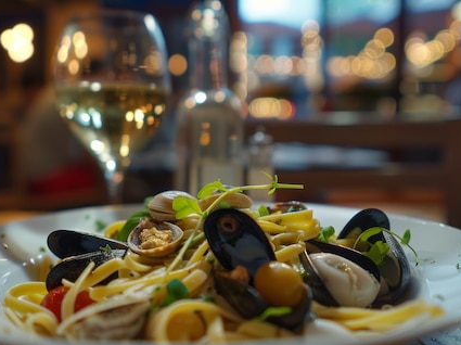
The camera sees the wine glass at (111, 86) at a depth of sixty-one centimetres.
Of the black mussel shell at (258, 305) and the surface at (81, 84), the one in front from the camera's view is the black mussel shell at (258, 305).
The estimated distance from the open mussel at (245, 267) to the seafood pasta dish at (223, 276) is one centimetre.
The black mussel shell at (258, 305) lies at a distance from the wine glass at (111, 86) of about twenty-nine centimetres.
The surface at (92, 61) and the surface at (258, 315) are thirty-two centimetres apart.
